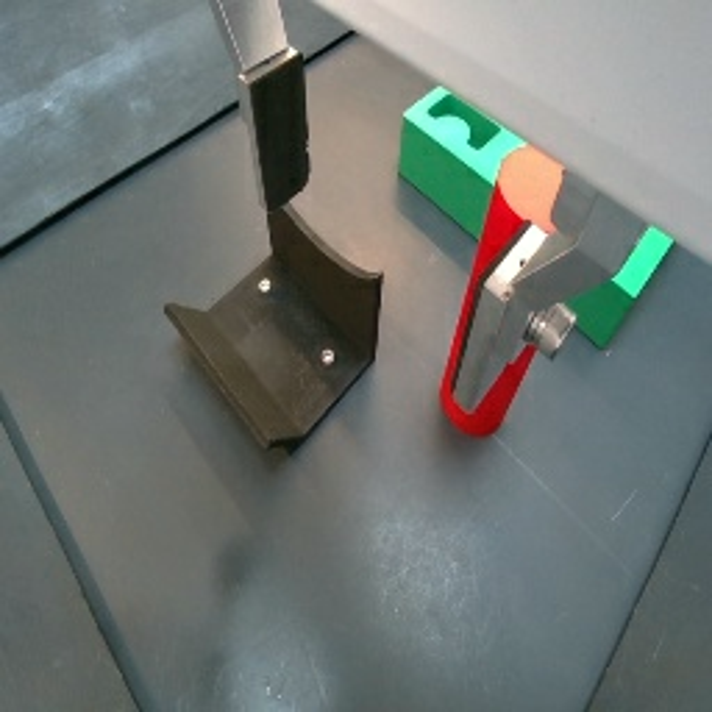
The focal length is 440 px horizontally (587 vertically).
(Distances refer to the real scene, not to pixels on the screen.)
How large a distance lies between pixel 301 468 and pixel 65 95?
0.353 meters

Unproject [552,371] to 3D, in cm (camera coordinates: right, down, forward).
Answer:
(16.1, 0.9, 34.2)

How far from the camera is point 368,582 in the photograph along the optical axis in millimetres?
272

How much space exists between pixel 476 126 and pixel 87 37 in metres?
0.381

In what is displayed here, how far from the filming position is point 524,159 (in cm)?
21.5

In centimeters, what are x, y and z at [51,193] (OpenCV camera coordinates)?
(-27.7, -11.4, 40.1)

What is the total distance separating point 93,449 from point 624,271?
0.401 metres

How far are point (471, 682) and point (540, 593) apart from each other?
6.2 centimetres

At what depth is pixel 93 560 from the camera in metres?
0.275

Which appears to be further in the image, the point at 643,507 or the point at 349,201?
the point at 349,201

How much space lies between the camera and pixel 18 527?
261mm

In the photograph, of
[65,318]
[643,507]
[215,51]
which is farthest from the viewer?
[215,51]

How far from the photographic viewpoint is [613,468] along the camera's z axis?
0.307m

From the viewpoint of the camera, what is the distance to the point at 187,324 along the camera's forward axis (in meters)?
0.316

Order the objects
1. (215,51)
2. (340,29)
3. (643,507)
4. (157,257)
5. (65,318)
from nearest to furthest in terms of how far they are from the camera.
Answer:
(643,507) < (65,318) < (157,257) < (215,51) < (340,29)

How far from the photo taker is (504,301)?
10.9 cm

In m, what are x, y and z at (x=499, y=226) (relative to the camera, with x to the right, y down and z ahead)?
(0.074, -0.047, 0.210)

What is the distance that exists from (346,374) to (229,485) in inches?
4.07

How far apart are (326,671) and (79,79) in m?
0.446

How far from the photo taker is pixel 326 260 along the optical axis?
1.040 feet

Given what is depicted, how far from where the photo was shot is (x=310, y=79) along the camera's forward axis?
1.695 feet

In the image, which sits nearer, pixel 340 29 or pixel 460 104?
pixel 460 104

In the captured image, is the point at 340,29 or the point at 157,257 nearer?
the point at 157,257
